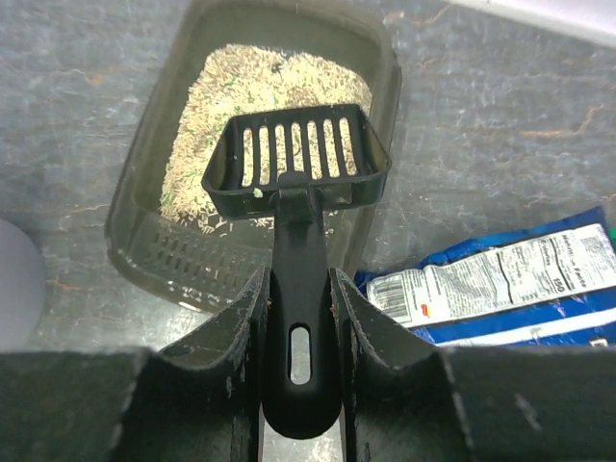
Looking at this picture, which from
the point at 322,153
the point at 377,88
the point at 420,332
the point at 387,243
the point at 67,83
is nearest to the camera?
the point at 322,153

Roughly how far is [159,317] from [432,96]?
0.437 m

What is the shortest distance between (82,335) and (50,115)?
0.281 m

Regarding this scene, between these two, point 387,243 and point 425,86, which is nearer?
point 387,243

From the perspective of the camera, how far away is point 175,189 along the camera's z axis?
45.2cm

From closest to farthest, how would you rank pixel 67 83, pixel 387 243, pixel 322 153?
pixel 322 153 → pixel 387 243 → pixel 67 83

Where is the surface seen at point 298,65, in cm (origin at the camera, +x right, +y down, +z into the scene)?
(-1.0, -21.3, 48.2)

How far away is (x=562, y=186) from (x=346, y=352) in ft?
1.634

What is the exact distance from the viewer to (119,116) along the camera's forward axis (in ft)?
1.562

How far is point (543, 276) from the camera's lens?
36.5cm

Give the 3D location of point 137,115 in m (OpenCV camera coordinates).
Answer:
(-0.216, -0.149, 0.478)

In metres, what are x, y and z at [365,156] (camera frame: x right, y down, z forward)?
(0.037, -0.048, 0.239)

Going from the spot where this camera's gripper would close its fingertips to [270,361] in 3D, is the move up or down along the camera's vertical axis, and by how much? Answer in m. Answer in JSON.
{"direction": "down", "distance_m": 0.022}

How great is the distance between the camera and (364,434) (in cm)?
7.3

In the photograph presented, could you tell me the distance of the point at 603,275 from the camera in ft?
1.153

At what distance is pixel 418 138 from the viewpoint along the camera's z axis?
479 mm

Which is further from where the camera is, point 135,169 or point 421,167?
point 421,167

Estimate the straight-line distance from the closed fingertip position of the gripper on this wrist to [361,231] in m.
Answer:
0.235

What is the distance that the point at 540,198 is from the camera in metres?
0.466

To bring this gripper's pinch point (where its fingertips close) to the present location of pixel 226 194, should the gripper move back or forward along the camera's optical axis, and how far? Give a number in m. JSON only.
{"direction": "forward", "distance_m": 0.044}

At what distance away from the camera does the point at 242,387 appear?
0.073m

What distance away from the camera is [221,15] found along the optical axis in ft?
1.397

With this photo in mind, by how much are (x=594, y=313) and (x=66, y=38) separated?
69.1 centimetres

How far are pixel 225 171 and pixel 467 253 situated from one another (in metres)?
0.264

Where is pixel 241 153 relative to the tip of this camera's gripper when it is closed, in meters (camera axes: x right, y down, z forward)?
(-0.041, -0.070, 0.100)

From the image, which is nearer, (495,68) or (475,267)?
(475,267)

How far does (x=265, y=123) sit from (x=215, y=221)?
20.9 centimetres
